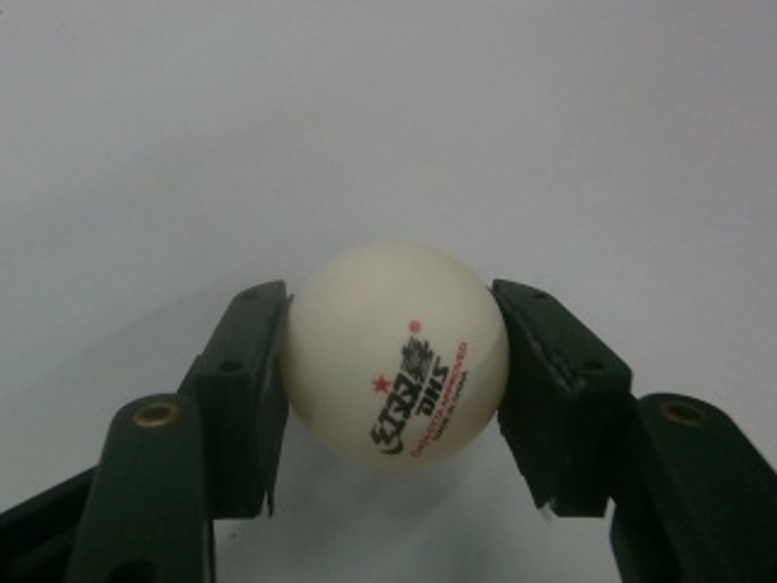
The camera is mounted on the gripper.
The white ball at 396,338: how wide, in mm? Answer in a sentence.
It's about 34 millimetres across.
